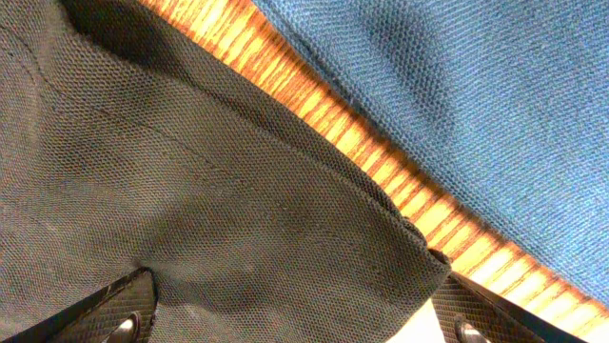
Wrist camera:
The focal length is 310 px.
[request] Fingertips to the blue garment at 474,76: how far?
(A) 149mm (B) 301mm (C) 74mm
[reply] (C)
